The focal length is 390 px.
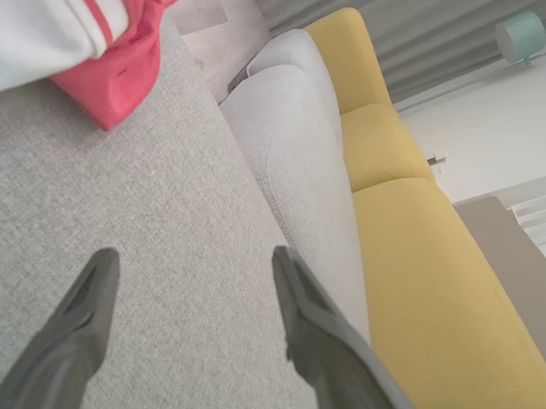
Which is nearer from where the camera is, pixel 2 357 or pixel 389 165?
pixel 2 357

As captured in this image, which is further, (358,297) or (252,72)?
(252,72)

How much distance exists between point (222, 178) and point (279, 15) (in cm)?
353.8

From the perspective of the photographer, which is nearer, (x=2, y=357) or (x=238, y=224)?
(x=2, y=357)

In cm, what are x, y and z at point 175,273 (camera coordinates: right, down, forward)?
(-5.0, 3.6, 19.6)

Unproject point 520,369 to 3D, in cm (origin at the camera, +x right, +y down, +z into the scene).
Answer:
(49.1, 33.2, 85.6)

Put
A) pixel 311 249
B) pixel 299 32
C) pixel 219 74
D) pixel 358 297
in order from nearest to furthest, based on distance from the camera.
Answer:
pixel 311 249
pixel 358 297
pixel 219 74
pixel 299 32

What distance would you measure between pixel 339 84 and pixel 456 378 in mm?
2273

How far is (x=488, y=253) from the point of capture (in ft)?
5.417

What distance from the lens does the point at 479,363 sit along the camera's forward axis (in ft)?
2.874

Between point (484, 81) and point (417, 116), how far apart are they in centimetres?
55.0

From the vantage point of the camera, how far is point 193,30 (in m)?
1.589

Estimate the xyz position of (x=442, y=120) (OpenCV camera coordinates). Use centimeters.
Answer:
(112.8, -56.6, 296.0)

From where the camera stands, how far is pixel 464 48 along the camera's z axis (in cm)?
355.4

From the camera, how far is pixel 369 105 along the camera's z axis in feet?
9.243

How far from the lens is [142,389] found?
0.151 metres

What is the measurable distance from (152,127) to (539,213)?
6.937ft

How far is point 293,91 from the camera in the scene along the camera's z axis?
116.4 cm

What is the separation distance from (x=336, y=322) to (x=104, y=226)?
116mm

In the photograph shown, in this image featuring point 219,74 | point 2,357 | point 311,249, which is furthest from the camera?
point 219,74

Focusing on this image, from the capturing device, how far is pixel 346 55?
2.755 meters

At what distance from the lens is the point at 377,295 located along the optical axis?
1154mm

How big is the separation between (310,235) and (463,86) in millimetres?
3181
